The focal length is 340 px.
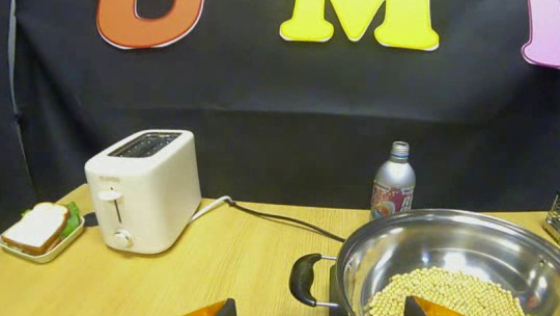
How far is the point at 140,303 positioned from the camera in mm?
369

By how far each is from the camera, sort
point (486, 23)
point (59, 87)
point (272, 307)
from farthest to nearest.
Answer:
point (59, 87)
point (486, 23)
point (272, 307)

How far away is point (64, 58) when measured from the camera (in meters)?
0.682

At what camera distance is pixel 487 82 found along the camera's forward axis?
24.37 inches

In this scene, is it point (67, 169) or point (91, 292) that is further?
point (67, 169)

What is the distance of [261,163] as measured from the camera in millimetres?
747

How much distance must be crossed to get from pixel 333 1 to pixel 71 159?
782 millimetres

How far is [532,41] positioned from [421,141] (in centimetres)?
39.7

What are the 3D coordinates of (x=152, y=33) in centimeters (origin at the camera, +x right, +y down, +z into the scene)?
(-29.4, -31.3, 66.2)

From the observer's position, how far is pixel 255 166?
0.750m

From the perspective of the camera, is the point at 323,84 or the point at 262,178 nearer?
the point at 323,84

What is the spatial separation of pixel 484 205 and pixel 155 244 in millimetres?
735

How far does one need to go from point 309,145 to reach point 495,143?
441 millimetres

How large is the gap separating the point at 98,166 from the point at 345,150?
19.67 inches

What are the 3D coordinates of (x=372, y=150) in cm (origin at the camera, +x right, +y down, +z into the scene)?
(20.3, -2.0, 70.8)

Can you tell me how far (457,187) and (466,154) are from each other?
3.81 inches

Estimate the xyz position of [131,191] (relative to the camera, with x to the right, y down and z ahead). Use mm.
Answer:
(-211, 51, 432)

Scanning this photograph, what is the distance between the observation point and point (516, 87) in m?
0.604

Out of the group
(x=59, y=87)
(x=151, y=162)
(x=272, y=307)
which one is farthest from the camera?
(x=59, y=87)

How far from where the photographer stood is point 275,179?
0.755 meters

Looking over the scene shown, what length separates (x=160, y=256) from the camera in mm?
475

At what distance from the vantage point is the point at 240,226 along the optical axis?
1.871 ft

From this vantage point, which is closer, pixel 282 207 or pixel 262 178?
pixel 282 207
